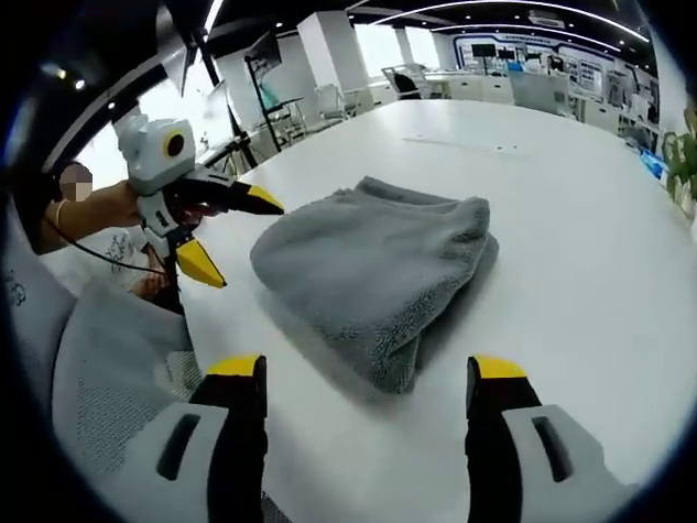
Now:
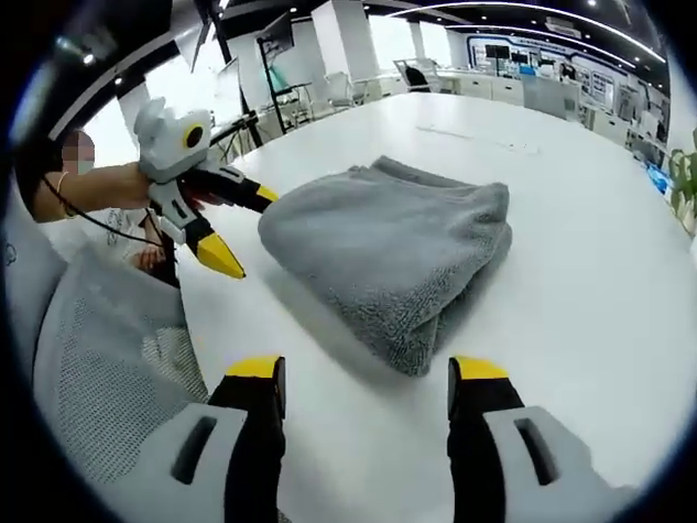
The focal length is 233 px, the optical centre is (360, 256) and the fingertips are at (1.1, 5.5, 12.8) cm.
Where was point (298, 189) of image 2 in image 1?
[287, 217]
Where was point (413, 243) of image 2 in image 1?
[394, 267]
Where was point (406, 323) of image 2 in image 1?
[383, 348]
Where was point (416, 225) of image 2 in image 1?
[398, 247]
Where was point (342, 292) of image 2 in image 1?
[324, 322]
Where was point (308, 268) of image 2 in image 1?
[297, 296]
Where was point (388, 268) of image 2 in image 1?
[369, 294]
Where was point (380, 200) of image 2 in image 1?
[364, 224]
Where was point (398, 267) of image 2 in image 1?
[379, 292]
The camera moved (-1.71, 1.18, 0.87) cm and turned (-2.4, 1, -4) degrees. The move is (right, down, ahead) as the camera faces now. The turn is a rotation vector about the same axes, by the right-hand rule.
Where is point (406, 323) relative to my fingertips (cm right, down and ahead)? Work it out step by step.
Same point in image 1: (383, 348)
Lens distortion: small
With the camera's turn undone = (383, 348) rotated by (2.4, -1, 4) degrees = (373, 338)
Disparity in x = 373 - 406 = -33 px
Pixels from centre = 373 - 360 = 13 px
Depth = (focal length * move right - pixels from centre * move ahead) / disparity = (233 * (-1.71) - 13 * 0.87) / (-33) = (-398.43 - 11.31) / (-33) = -409.74 / (-33) = 12.4 cm
Right of the camera = (x - centre x) * depth / focal length = (406 - 360) * 12.4 / 233 = 2.4 cm
Down from the camera = (y - centre y) * depth / focal length = (323 - 256) * 12.4 / 233 = 3.6 cm
From the fingertips = (right, down, depth) - fingertips = (2.4, 3.6, 12.4) - (1.1, 5.5, 12.8) = (1.3, -1.9, -0.4) cm
Between the fingers? no
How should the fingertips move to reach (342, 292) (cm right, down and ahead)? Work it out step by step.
Same point in image 1: (324, 322)
Lens distortion: small
With the camera's turn undone = (324, 322) rotated by (2.4, -1, 4) degrees = (316, 309)
Disparity in x = 316 - 342 = -26 px
Pixels from centre = 316 - 360 = -44 px
Depth = (focal length * move right - pixels from centre * move ahead) / disparity = (233 * (-1.71) - (-44) * 0.87) / (-26) = (-398.43 - (-38.28)) / (-26) = -360.15 / (-26) = 13.9 cm
Right of the camera = (x - centre x) * depth / focal length = (342 - 360) * 13.9 / 233 = -1.1 cm
Down from the camera = (y - centre y) * depth / focal length = (292 - 256) * 13.9 / 233 = 2.1 cm
From the fingertips = (right, down, depth) - fingertips = (-1.1, 2.1, 13.9) - (1.1, 5.5, 12.8) = (-2.2, -3.4, 1.1) cm
Between the fingers? no
